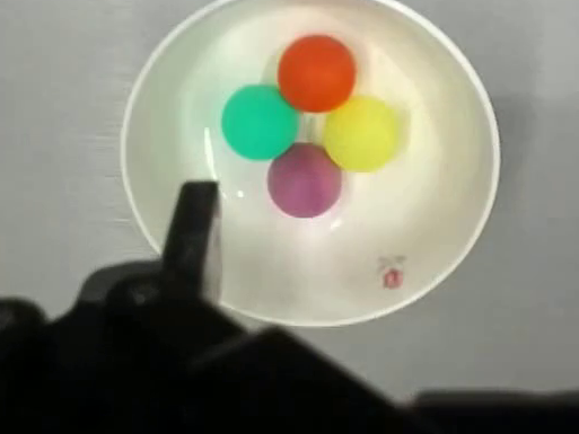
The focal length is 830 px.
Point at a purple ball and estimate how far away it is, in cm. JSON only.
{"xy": [305, 180], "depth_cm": 42.5}
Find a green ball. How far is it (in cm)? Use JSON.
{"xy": [260, 123], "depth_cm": 41.5}
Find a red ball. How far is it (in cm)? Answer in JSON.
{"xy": [317, 73], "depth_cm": 40.3}
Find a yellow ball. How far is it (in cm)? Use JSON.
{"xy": [361, 134], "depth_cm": 41.3}
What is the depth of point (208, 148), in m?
0.448
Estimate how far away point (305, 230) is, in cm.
45.7
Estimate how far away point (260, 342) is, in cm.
9.7
